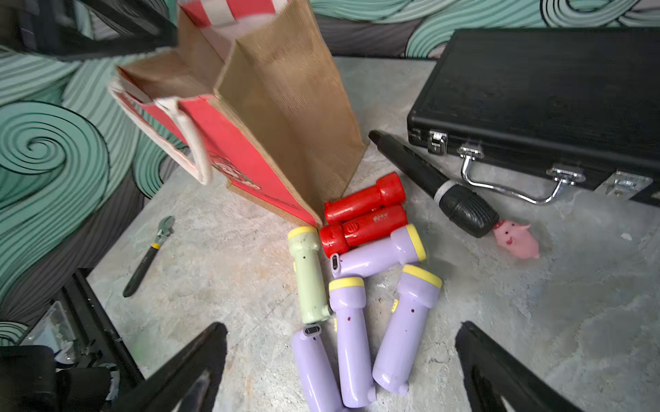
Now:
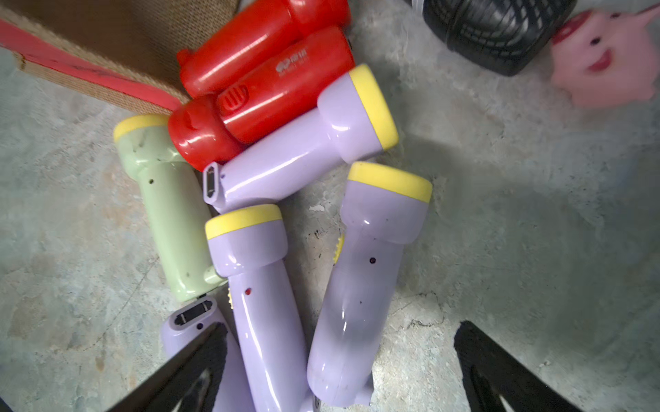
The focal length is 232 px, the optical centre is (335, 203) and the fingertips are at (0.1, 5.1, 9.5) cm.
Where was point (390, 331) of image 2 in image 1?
[418, 363]
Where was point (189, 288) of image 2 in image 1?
[314, 315]
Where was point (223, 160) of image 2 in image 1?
[340, 252]
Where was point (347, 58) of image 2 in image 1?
[404, 218]
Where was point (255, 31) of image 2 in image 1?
[363, 200]
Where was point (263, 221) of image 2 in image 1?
[358, 285]
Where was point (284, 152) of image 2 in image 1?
[372, 254]
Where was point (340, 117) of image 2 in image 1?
[400, 243]
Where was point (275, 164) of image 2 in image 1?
[367, 259]
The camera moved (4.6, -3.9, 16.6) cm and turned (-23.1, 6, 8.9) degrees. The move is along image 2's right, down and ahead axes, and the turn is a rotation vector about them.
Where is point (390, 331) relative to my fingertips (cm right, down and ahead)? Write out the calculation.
In image 1: (418, 363)
Lens distortion: small, but non-square pixels can throw off triangulation
Depth by eye ≈ 14.7 cm
Right of the camera ≈ 3.4 cm
Down from the camera ≈ 7.6 cm
From the fingertips = (right, down, depth) − fingertips = (3.4, 7.6, 14.7) − (0.1, 5.1, 9.5) = (3.3, 2.5, 5.2) cm
If I closed now, would that point be between the fingertips? no
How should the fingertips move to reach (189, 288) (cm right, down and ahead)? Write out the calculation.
In image 1: (314, 315)
Lens distortion: small
Without the rotation = (314, 315) rotated by (23.1, -6, -8.9) degrees = (302, 218)
Disparity in x = 302 − 189 = 113 px
Pixels from centre = 302 − 335 = -33 px
Depth = (focal length × move right − pixels from centre × move ahead) / disparity = (232 × 4.6 − (-33) × 16.6) / 113 = (1067.2 − (-547.8)) / 113 = 1615 / 113 = 14.3 cm
Right of the camera ≈ -9.0 cm
Down from the camera ≈ 4.9 cm
From the fingertips = (right, down, depth) − fingertips = (-9.0, 4.9, 14.3) − (0.1, 5.1, 9.5) = (-9.1, -0.2, 4.8) cm
If I closed now, would that point be between the fingertips? no
